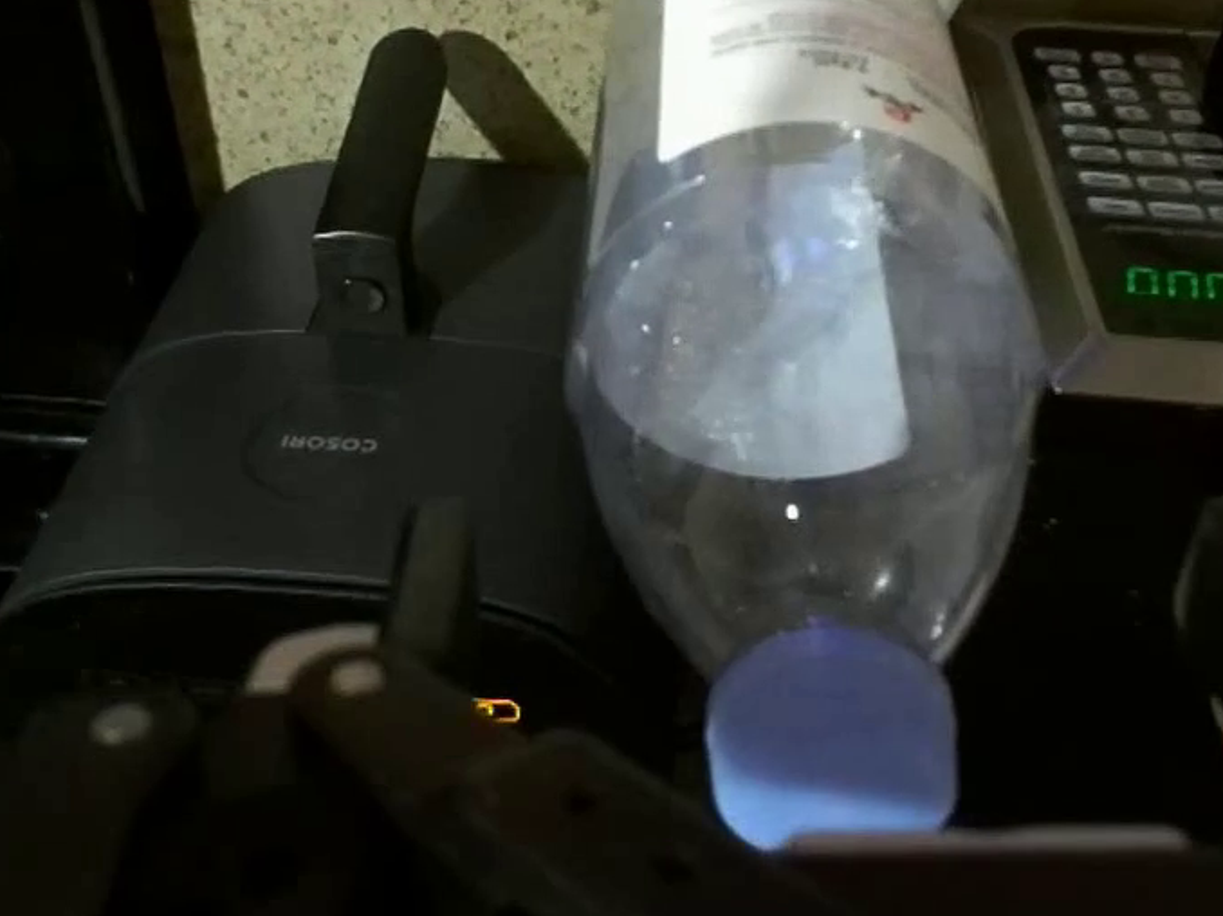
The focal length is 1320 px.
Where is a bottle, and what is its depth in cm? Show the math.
Pixel: (807, 357)
Edge pixels: (574, 339), (1017, 276)
Apparent size = √((1017 − 574)² + (339 − 276)²) = 447 px
Real size ≈ 7.2 cm
Distance from the camera = focal length × real size / apparent size = 1320 × 7.2 / 447 = 21.3 cm
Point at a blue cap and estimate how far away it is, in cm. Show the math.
Pixel: (830, 705)
Edge pixels: (708, 747), (953, 719)
Apparent size = √((953 − 708)² + (747 − 719)²) = 247 px
Real size ≈ 3.1 cm
Distance from the camera = focal length × real size / apparent size = 1320 × 3.1 / 247 = 16.6 cm
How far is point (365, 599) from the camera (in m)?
0.427
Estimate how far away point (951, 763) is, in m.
0.167
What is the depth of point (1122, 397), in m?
0.358
